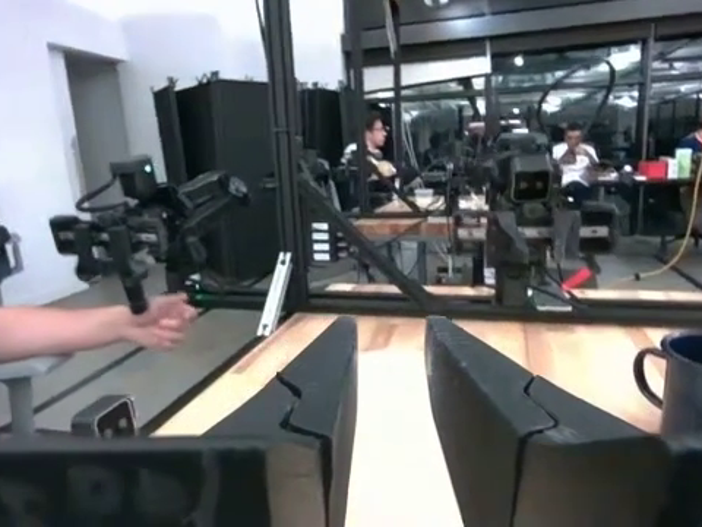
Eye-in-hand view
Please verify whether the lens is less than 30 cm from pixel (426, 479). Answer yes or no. no
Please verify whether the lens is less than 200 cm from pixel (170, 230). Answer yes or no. yes
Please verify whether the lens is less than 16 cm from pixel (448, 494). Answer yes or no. no
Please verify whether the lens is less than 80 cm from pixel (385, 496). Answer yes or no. yes
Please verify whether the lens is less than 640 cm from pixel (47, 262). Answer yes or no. yes
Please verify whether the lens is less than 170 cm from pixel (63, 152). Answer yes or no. no
